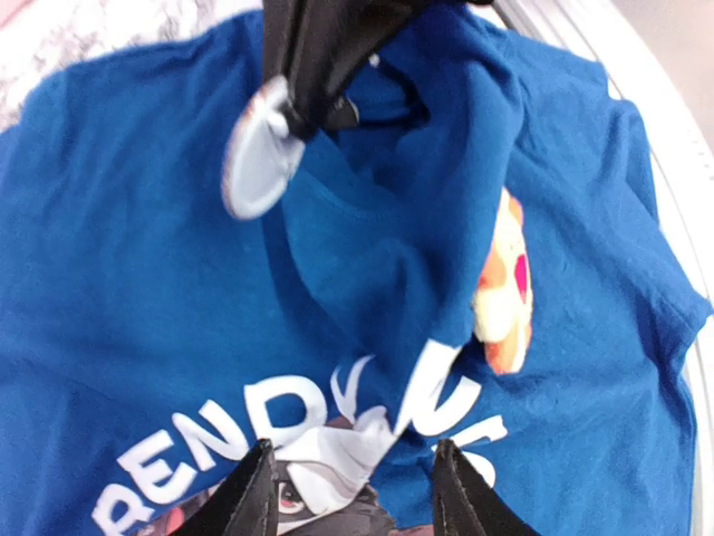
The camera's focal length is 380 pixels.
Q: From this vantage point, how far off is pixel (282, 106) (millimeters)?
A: approx. 91 millimetres
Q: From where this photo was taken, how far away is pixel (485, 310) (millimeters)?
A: approx. 101 millimetres
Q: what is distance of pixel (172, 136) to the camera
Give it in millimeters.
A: approx. 165 millimetres
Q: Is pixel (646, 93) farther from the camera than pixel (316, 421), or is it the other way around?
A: pixel (646, 93)
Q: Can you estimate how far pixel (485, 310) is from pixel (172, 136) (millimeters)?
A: approx. 159 millimetres
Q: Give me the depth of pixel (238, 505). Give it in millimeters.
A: approx. 62 millimetres
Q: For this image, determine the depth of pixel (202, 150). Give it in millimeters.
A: approx. 164 millimetres
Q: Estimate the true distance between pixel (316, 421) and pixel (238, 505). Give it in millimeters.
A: approx. 68 millimetres
